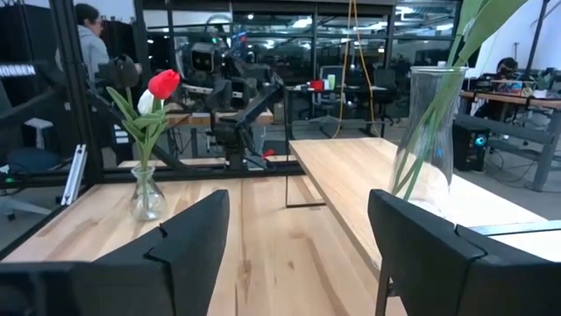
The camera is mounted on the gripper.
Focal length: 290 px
(1) If you measured from the camera, would pixel x=472, y=174 or pixel x=68, y=250 be closer? Use a full sentence.
Solution: Of pixel x=472, y=174 and pixel x=68, y=250, the camera is closer to pixel x=68, y=250.
(2) Pixel x=550, y=107 and pixel x=29, y=127: distance? Use a full sentence.
Solution: As the crow flies, pixel x=550, y=107 to pixel x=29, y=127 is 426.7 cm.
(3) How far is pixel x=446, y=106 from where the picture was taken? Use a full sentence.
Solution: Relative to the camera, pixel x=446, y=106 sits at a depth of 24.0 cm.
(4) quick q: pixel x=209, y=215 under 13 cm from the cam? Return a boolean.
Solution: true
(5) Less than 170 cm between the lens and pixel x=550, y=107? Return a boolean.
Solution: false
(6) How far into the scene is pixel x=29, y=127, counting from the camera? Use a full sentence.
Solution: The distance between the lens and pixel x=29, y=127 is 214.4 cm.
(7) Depth reading at pixel x=59, y=17? Use a full sentence.
Solution: Looking through the camera, pixel x=59, y=17 is about 60.0 cm away.
